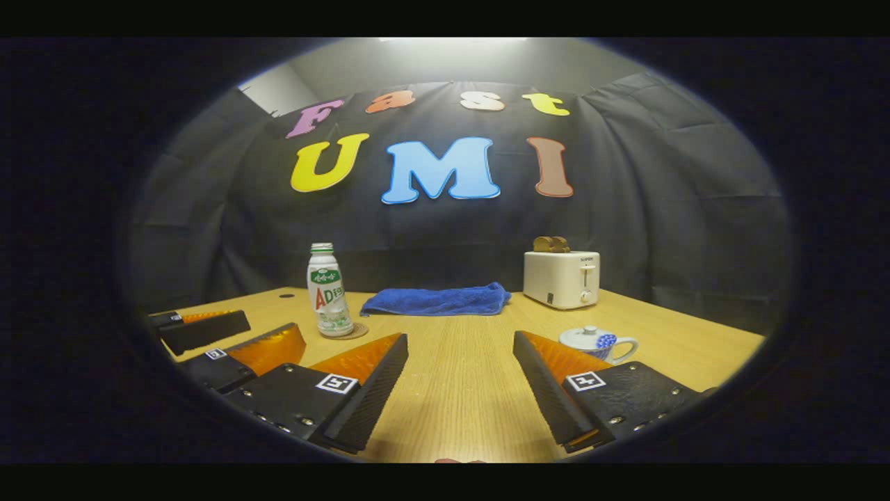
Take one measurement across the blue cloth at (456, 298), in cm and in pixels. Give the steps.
Real size ≈ 36.7 cm
Edge pixels: (367, 300), (509, 298)
Size in the image = √((509 - 367)² + (300 - 298)²) = 142 px
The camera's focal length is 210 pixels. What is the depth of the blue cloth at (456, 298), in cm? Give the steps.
Depth = focal length · real size / size in the image = 210 · 36.7 / 142 = 54.3 cm
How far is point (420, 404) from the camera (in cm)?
16.9
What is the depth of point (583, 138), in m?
0.553
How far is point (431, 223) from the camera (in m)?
0.661
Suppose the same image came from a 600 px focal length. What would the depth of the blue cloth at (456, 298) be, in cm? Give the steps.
Depth = focal length · real size / size in the image = 600 · 36.7 / 142 = 155.1 cm
